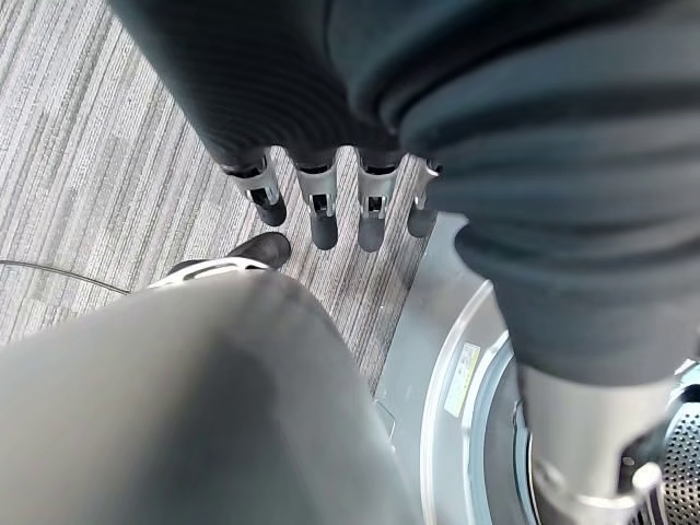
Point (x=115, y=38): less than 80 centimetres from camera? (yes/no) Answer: yes
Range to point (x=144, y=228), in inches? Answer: The camera is 20.4 inches from point (x=144, y=228).
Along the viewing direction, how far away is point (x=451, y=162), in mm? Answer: I'd say 64 millimetres.
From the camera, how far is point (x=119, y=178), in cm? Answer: Its depth is about 50.4 centimetres.
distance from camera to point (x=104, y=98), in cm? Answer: It's about 48.9 centimetres away.
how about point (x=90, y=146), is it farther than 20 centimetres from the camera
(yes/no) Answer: yes
